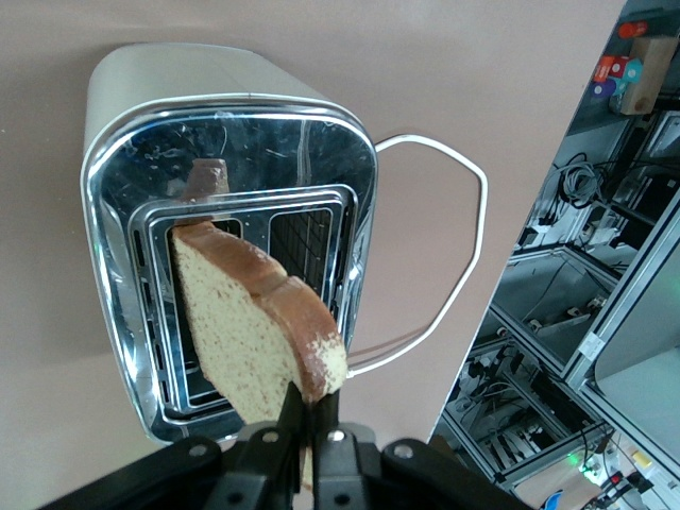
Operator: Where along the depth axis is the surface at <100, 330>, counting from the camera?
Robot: I'd estimate 0.414m.
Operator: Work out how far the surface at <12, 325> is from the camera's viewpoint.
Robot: Looks like 0.371m.
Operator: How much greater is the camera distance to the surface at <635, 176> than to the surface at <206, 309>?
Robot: By about 1.767m.
